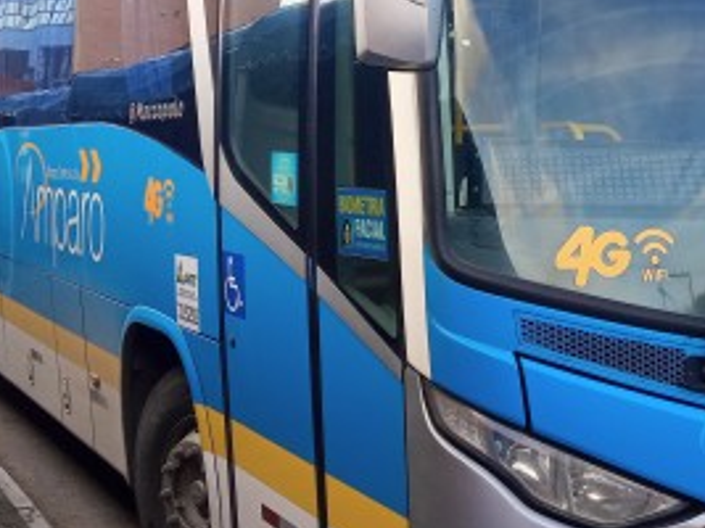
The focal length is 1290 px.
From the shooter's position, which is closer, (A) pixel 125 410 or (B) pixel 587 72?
(B) pixel 587 72

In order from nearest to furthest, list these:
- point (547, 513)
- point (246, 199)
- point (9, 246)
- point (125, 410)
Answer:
1. point (547, 513)
2. point (246, 199)
3. point (125, 410)
4. point (9, 246)

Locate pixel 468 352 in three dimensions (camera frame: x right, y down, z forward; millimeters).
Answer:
(268, 203, 2951)

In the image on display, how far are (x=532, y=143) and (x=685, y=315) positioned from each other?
55cm

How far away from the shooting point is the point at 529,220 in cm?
300

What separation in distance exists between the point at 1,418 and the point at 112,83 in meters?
4.23

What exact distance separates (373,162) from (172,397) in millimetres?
2019

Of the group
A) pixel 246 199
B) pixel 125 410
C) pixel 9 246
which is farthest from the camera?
pixel 9 246

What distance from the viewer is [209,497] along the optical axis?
4.58 meters

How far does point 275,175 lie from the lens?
12.6 ft

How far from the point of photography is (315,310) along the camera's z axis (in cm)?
359

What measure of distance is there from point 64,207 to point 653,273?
13.0 ft

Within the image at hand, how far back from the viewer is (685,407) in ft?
9.61

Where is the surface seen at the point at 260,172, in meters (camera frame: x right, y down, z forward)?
(-0.28, -0.28, 3.97)

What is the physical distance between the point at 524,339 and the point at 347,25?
1024mm

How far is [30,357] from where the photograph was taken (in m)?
7.34

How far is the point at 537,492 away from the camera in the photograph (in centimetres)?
292

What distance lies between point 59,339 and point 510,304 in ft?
13.4

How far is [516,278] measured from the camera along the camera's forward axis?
295 cm

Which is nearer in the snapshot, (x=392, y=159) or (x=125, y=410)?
(x=392, y=159)

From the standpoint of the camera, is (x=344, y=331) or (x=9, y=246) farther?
(x=9, y=246)

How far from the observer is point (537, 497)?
2.92m

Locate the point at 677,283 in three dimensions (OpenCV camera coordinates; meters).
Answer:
(0.77, 0.05, 2.99)
